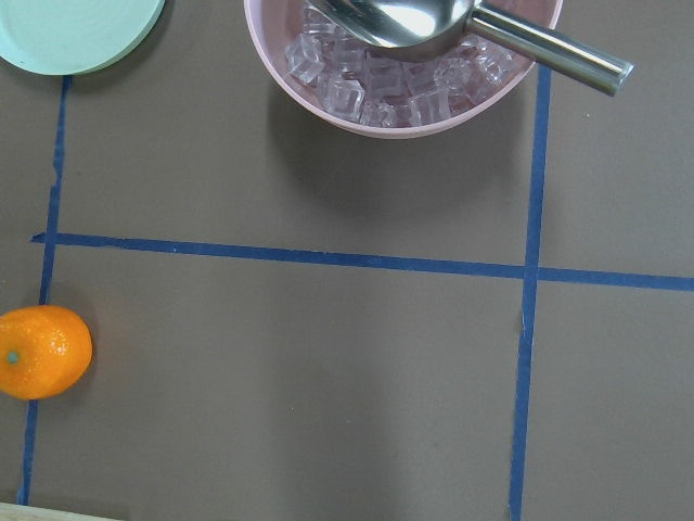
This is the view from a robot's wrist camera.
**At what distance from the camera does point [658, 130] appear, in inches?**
roughly 15.1 inches

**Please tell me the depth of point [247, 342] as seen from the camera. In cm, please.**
roughly 41.1 centimetres

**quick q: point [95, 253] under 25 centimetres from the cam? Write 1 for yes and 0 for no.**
0

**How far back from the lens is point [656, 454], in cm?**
roughly 37.4 centimetres

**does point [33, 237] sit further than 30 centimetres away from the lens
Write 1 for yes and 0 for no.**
1

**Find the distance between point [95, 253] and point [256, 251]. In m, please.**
roughly 0.141 metres

